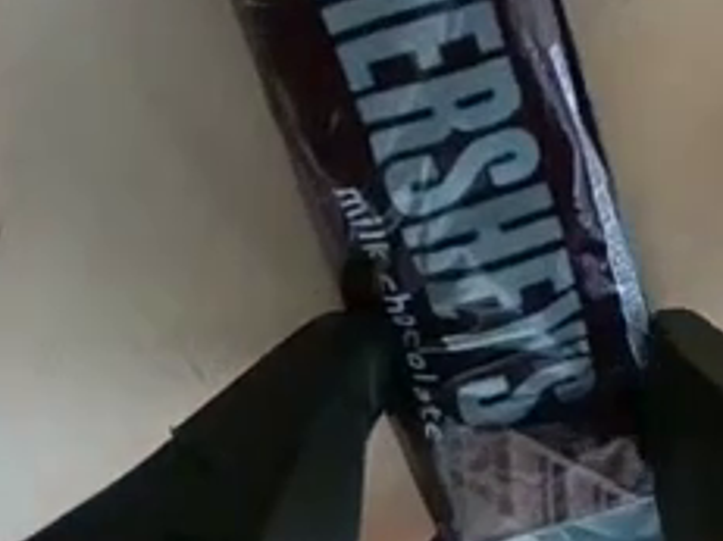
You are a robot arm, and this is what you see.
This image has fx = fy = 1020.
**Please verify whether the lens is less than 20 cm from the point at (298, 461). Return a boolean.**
true

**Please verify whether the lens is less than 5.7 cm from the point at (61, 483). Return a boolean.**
false

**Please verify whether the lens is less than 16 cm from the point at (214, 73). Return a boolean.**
true

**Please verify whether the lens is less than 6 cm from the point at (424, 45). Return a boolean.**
false

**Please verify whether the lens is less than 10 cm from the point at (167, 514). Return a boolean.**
true

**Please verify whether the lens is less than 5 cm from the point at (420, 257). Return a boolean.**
false

